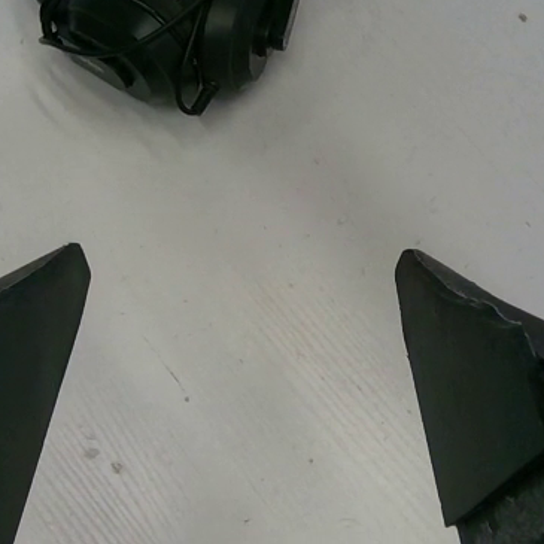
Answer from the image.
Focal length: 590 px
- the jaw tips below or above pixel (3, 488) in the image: Above.
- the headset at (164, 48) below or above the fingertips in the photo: Above.
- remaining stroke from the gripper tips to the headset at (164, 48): 17.3 cm.
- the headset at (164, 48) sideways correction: 4.8 cm left.
